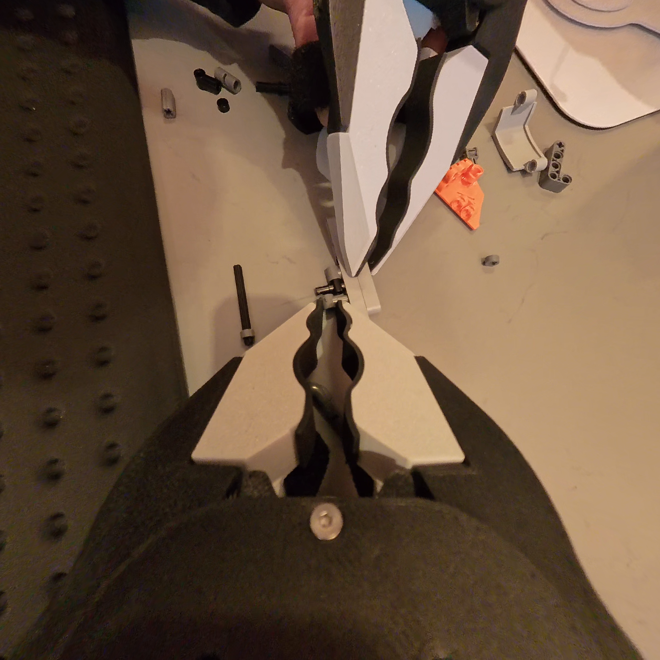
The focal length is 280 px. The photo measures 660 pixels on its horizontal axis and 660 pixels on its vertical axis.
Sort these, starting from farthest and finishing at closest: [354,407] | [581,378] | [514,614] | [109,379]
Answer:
[581,378]
[109,379]
[354,407]
[514,614]

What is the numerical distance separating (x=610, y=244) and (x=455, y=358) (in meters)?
0.128

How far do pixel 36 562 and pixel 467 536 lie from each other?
0.163 meters

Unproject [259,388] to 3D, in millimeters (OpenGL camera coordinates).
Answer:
(-21, -17, -81)

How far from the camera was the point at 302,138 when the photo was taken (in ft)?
0.598

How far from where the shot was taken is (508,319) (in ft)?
0.529

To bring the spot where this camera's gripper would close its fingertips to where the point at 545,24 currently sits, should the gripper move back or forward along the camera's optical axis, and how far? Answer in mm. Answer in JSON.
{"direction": "forward", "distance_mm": 55}

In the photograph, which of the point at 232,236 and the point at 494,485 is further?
the point at 232,236

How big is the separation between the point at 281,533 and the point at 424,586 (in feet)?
0.078

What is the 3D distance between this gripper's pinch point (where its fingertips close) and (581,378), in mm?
146

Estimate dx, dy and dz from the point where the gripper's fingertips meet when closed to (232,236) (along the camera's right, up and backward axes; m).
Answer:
(-0.059, 0.041, -0.013)

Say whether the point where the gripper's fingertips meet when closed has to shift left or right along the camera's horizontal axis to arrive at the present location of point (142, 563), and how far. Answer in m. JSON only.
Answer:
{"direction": "left", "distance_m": 0.030}

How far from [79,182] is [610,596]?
0.336m

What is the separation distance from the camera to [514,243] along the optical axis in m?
0.172

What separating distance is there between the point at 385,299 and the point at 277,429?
11.1 cm

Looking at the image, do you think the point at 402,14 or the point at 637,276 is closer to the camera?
the point at 402,14

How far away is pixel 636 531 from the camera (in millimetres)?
138

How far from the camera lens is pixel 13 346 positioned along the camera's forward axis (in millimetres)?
127

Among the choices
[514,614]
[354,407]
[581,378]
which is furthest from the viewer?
[581,378]

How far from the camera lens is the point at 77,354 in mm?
128

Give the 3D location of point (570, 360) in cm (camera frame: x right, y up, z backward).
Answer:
(13.6, -1.7, -15.7)

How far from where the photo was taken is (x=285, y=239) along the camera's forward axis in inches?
6.57

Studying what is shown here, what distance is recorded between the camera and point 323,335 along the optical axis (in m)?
0.156

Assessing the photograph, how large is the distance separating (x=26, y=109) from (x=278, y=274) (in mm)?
166

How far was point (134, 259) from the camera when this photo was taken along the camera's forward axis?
0.143 meters

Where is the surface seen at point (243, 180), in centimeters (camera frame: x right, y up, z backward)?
(-5.5, 9.4, -17.4)
